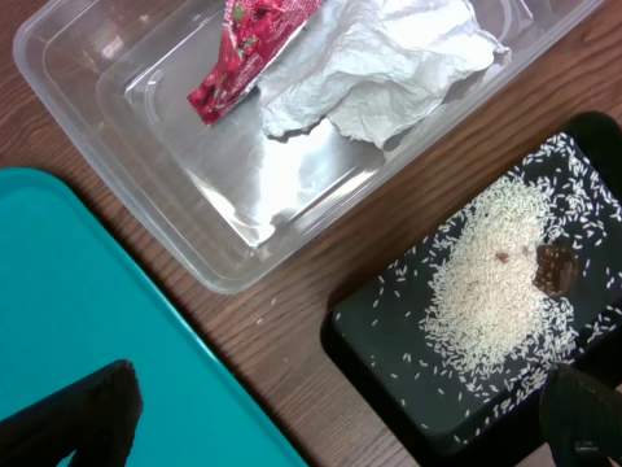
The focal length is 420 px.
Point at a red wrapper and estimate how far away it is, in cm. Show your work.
Pixel: (262, 21)
Edges: (223, 28), (267, 65)
Span in the image = √((267 − 223)² + (65 − 28)²) = 57 px
Physical span ≈ 3.8 cm
Distance = focal length × physical span / span in the image = 420 × 3.8 / 57 = 28.0 cm
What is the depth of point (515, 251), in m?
0.34
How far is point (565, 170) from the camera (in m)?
0.34
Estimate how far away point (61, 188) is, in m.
0.32
